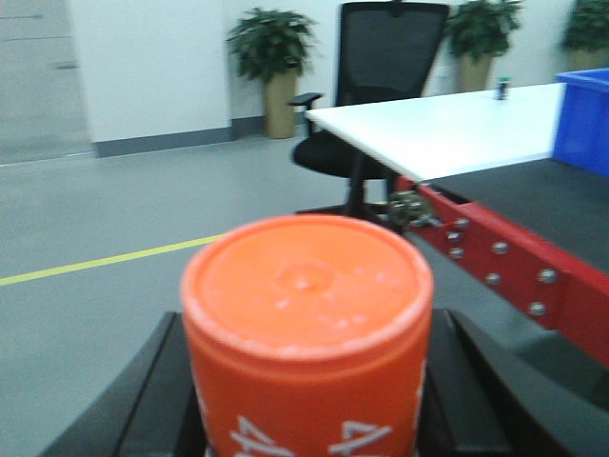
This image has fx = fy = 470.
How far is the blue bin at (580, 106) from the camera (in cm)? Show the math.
True size ≈ 18.7 cm
Opposite edges: (580, 71), (580, 168)
Size in the image = 168 − 71 = 97 px
Distance = focal length × true size ÷ size in the image = 470 × 18.7 ÷ 97 = 90.6 cm
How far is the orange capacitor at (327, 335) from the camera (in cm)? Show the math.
True size ≈ 4.2 cm
Opposite edges: (186, 335), (429, 335)
Size in the image = 429 − 186 = 243 px
Distance = focal length × true size ÷ size in the image = 470 × 4.2 ÷ 243 = 8.1 cm
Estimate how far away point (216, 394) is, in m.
0.08
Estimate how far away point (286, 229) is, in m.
0.10
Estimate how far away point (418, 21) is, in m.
2.46
